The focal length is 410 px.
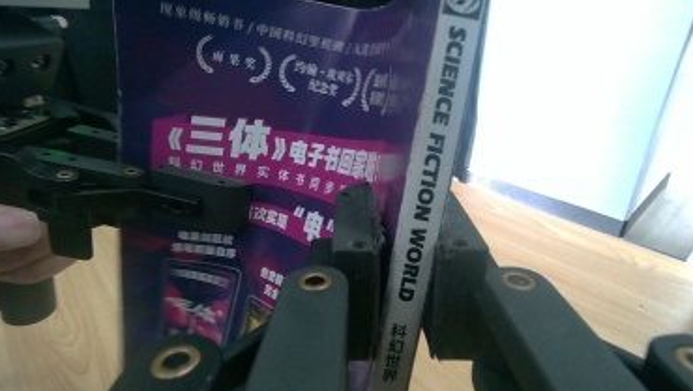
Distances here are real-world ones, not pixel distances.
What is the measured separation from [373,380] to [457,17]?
6.7 centimetres

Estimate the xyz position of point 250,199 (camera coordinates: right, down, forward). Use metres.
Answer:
(-0.041, 0.002, 0.176)

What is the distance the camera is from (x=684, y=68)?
1436 millimetres

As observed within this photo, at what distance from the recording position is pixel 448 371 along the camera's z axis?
0.299 meters

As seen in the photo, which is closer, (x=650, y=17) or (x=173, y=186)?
(x=173, y=186)

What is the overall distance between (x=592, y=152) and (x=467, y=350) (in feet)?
6.154

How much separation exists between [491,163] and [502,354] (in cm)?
206.5

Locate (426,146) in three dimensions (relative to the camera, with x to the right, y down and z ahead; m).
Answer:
(0.013, -0.008, 0.069)

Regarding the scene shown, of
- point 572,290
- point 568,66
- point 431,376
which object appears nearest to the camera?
point 431,376

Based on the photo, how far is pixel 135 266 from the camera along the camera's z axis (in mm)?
187

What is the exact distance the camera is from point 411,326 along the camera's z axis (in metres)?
0.078

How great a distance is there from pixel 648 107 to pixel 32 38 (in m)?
1.823

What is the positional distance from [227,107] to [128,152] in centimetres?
4.8

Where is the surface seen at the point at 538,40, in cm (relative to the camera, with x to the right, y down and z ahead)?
(80.9, -65.6, 168.1)

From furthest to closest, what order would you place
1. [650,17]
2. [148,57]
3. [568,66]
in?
[568,66] → [650,17] → [148,57]

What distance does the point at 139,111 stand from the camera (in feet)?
0.547

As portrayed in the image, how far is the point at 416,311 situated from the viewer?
0.077 metres

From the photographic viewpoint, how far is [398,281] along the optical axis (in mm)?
76

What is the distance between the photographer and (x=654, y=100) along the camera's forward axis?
1.451 meters

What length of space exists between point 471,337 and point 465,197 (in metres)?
0.510

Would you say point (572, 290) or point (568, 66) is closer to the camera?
point (572, 290)

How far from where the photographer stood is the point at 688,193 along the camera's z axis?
6.471 feet

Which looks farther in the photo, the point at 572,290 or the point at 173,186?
the point at 572,290
